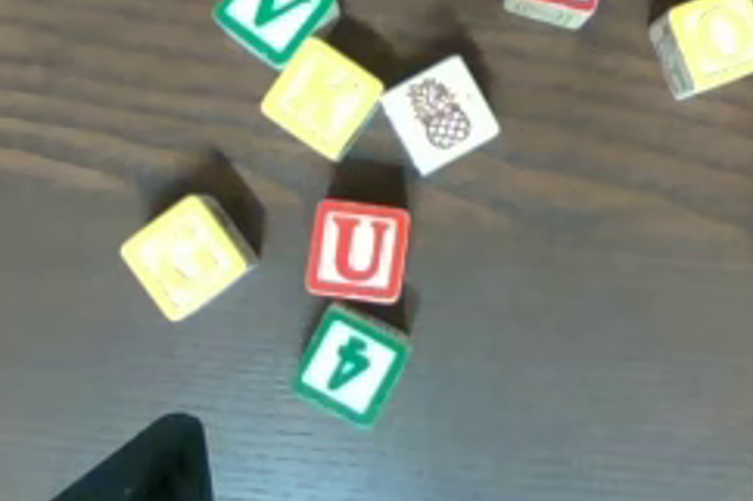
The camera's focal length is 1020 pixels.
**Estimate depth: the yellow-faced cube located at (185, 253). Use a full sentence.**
Relative to the camera, the yellow-faced cube located at (185, 253) sits at a depth of 32.4 cm.

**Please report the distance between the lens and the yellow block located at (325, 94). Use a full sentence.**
The range from the camera to the yellow block located at (325, 94) is 33.2 cm.

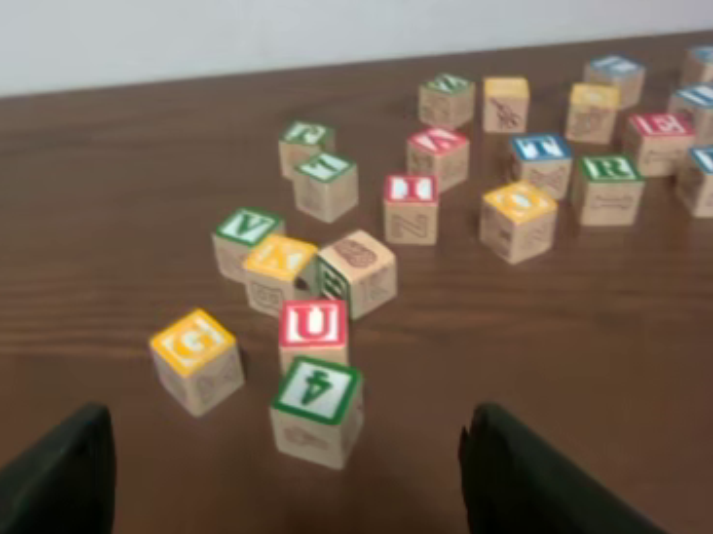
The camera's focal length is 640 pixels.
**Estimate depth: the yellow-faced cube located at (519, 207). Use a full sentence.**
Relative to the camera, the yellow-faced cube located at (519, 207) sits at a depth of 34.3 cm.

